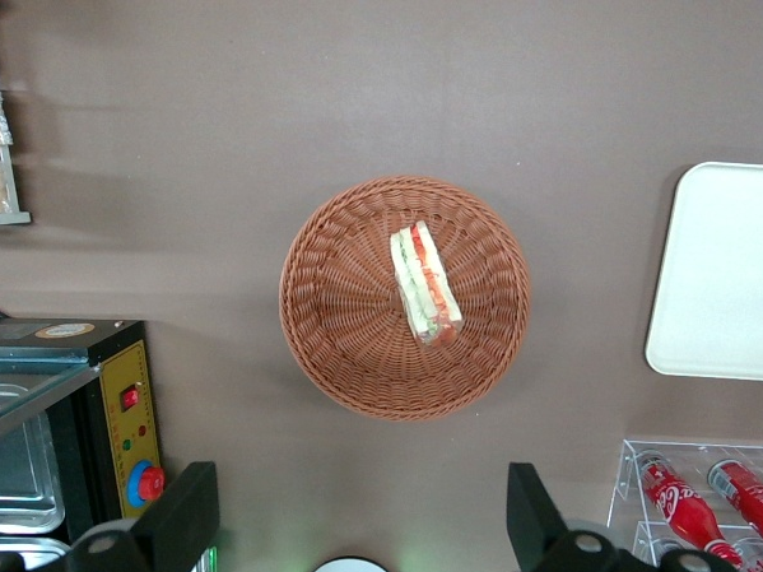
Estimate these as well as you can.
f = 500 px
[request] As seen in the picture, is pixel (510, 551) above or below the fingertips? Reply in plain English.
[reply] Pixel (510, 551) appears below the fingertips in the picture.
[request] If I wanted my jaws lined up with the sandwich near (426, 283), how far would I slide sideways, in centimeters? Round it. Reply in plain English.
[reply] Measured left/right from the fingertips, the sandwich near (426, 283) sits 4 centimeters right.
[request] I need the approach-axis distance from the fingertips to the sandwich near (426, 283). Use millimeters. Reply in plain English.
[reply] In the pointing direction, the distance still to close between the jaws and the sandwich near (426, 283) is 379 millimeters.
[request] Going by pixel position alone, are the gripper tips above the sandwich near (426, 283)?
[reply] No.
